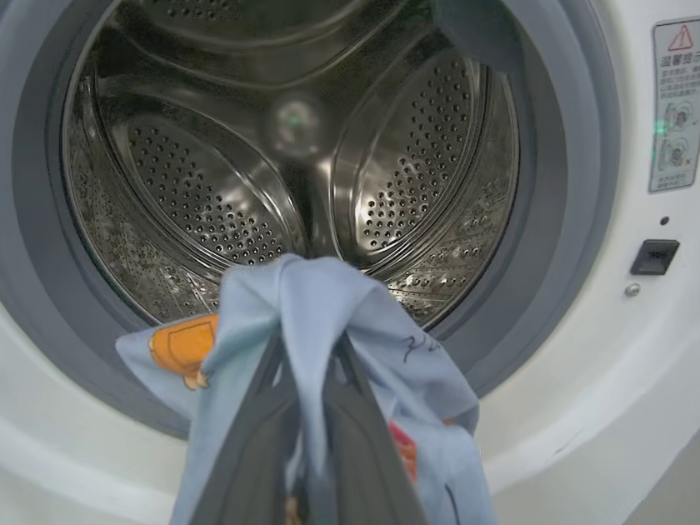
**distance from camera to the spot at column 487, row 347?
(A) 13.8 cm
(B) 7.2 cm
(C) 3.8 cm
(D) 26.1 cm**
D

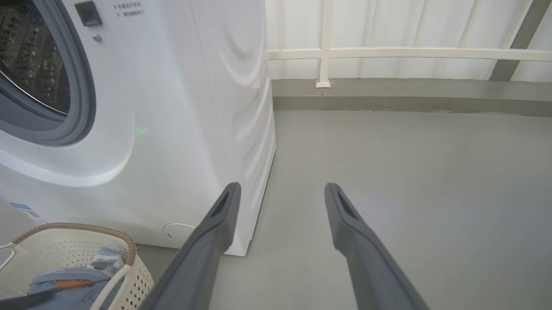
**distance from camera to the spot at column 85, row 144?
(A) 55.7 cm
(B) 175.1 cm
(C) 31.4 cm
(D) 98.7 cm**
C

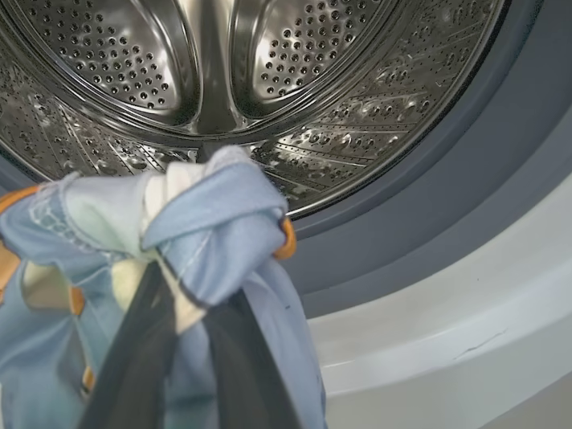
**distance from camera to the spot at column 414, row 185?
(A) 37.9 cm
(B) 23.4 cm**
B

